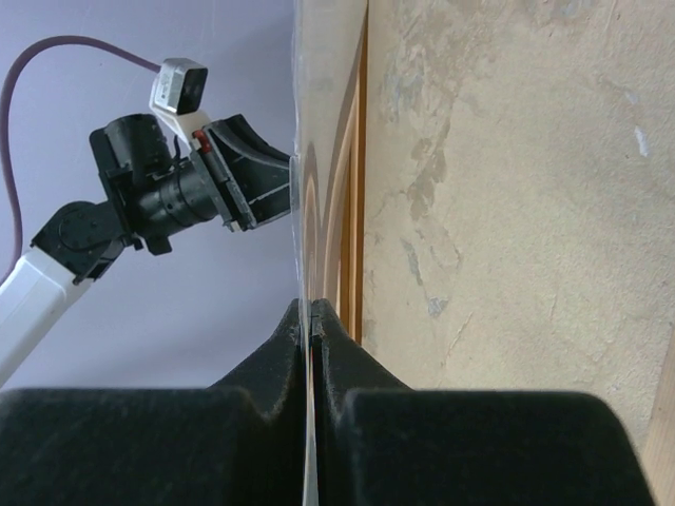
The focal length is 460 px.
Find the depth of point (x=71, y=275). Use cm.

Around 41.3 cm.

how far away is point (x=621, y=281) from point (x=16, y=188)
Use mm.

Around 620 mm.

